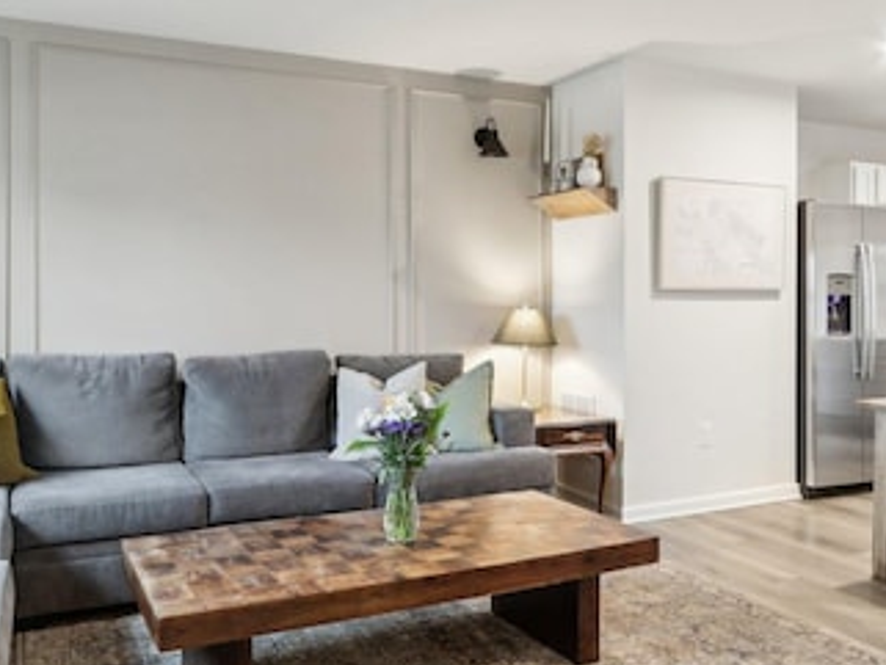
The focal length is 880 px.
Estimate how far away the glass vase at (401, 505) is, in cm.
287.1
